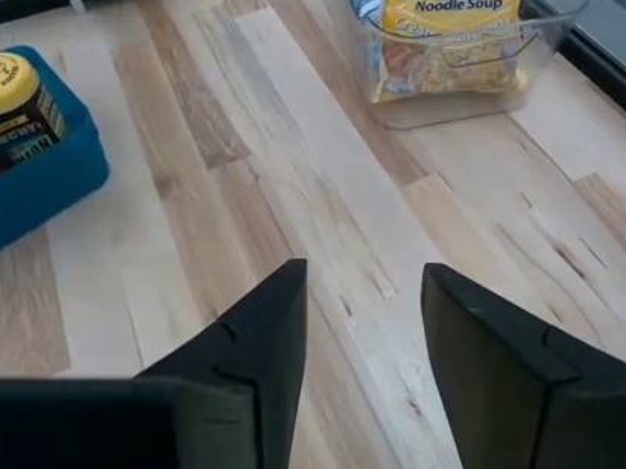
Q1. Along the tool's pointing axis, how far past the tip is the ramen noodle packet at (444, 0)? Give it in cm. Tell me briefly.
A1. Close to 33.0 cm.

Q2. How far across, left or right, is the ramen noodle packet at (444, 0) from the jaws? Give it in cm. Tell me briefly.
A2. Maybe 8.8 cm to the right.

